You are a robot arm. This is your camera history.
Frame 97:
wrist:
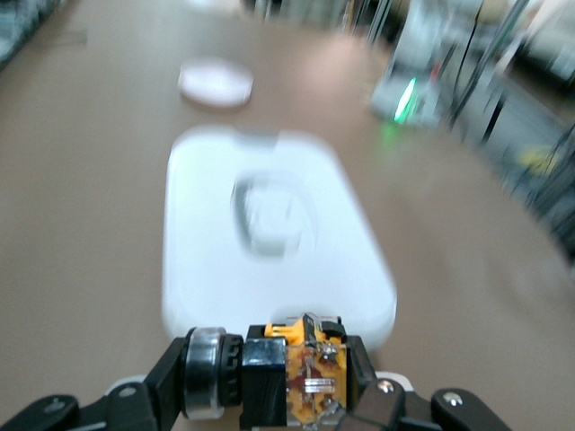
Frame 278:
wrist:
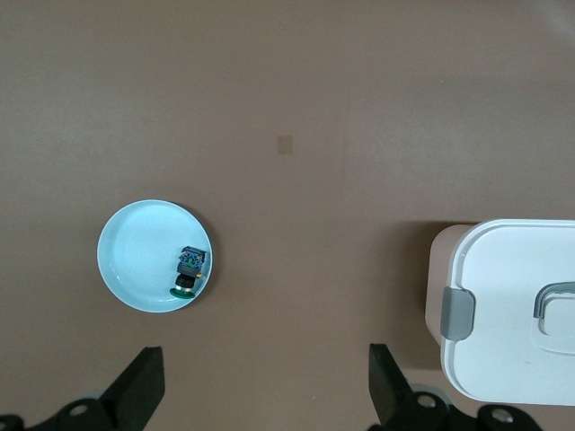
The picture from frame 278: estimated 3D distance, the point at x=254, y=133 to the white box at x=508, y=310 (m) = 0.430
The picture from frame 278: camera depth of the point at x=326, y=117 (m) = 0.551
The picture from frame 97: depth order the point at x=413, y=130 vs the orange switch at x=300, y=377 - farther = point at x=413, y=130
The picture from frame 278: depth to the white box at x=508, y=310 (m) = 0.428
